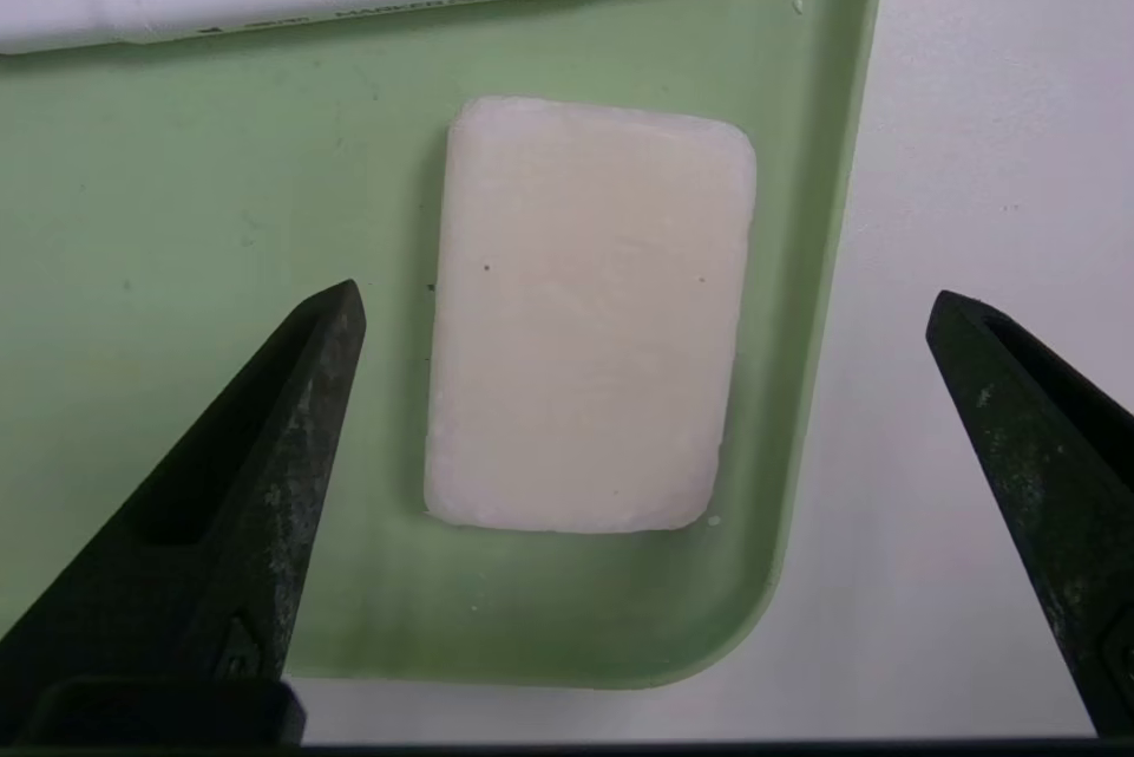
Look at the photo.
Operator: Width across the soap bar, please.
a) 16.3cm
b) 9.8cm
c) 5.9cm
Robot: c
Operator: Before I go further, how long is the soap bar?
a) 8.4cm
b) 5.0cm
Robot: a
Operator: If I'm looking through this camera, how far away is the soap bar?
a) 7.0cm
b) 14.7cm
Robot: b
